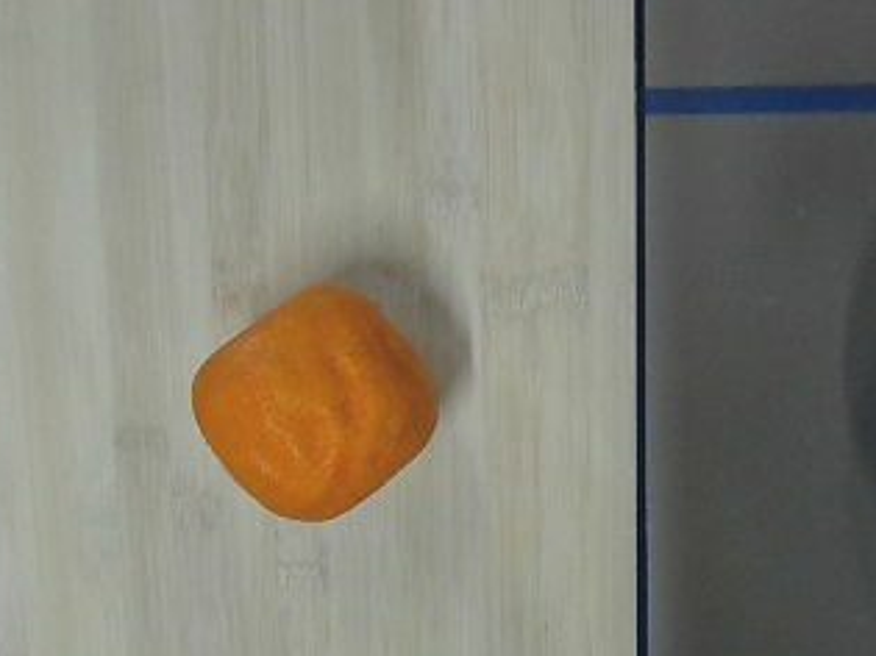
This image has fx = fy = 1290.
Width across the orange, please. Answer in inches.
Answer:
The real width of the orange is roughly 2.7 inches.
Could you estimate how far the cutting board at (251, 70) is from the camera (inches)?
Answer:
The cutting board at (251, 70) is at a depth of 16.2 inches.
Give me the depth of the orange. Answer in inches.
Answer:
Relative to the camera, the orange sits at a depth of 15.0 inches.
